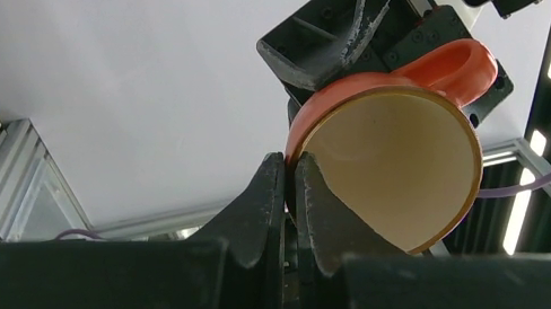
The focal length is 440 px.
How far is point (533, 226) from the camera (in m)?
2.70
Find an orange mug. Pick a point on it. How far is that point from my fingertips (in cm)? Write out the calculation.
Where the fingertips would meet: pixel (289, 163), depth ~ 14.9 cm
Orange mug: pixel (392, 142), depth ~ 15.2 cm
Ahead = object depth - fingertip depth = 15.2 - 14.9 = 0.3 cm
Right of the fingertips ~ 3.5 cm
Down from the fingertips ~ -0.7 cm
Straight-line distance = sqrt(ahead**2 + right**2 + down**2) = sqrt(0.3**2 + 3.5**2 + (-0.7)**2) = 3.6 cm
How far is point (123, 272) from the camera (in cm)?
3.2
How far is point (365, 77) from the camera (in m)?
0.15
